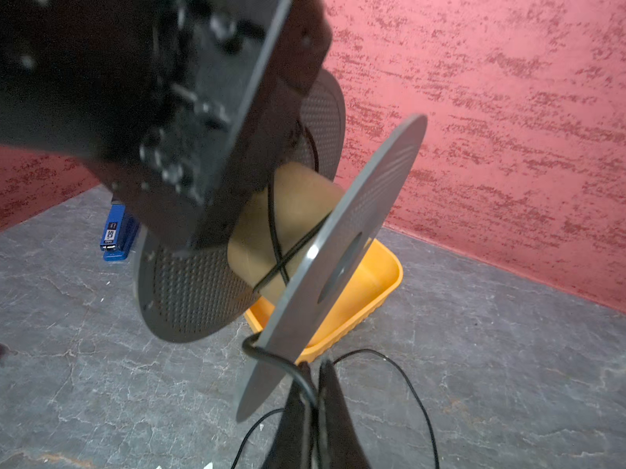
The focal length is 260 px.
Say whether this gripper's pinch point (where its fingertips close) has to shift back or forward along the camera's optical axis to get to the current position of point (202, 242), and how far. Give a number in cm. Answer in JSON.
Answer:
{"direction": "back", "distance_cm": 2.9}

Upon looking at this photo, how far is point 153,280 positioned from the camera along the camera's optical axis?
12.9 cm

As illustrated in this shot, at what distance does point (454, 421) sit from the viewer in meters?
0.331

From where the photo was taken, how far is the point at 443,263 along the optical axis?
0.533 m

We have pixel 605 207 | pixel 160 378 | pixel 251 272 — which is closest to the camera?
pixel 251 272

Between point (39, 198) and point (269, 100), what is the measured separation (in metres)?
0.729

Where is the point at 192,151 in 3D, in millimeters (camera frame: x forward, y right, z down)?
(62, -29, -19)

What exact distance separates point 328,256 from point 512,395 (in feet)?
1.363

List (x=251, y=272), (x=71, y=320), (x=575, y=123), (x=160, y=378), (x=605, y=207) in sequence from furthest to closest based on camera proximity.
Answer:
(x=605, y=207) > (x=575, y=123) > (x=71, y=320) > (x=160, y=378) > (x=251, y=272)

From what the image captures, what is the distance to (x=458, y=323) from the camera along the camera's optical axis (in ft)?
1.433

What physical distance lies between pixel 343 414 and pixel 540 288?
0.623 m

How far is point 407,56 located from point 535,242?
15.94 inches

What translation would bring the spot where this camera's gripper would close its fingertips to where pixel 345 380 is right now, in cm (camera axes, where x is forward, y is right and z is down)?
(25.5, 4.5, 13.0)

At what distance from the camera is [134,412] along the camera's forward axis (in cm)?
29.6

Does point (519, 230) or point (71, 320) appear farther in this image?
point (519, 230)

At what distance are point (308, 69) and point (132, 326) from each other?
0.416 metres

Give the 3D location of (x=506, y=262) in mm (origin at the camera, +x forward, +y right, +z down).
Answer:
(558, 404, 53)

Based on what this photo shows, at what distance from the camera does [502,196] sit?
1.607 ft

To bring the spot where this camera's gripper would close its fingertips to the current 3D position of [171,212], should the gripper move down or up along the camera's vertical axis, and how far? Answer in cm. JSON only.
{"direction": "up", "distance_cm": 5.3}

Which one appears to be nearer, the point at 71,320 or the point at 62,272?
the point at 71,320

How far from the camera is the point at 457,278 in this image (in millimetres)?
508

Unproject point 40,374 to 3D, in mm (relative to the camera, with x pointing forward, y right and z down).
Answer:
(308, -318, 153)

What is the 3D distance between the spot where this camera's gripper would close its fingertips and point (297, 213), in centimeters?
8.0

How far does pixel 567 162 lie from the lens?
0.426 metres

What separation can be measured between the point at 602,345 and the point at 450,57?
0.501m

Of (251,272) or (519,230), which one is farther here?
(519,230)

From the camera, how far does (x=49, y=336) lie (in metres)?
0.338
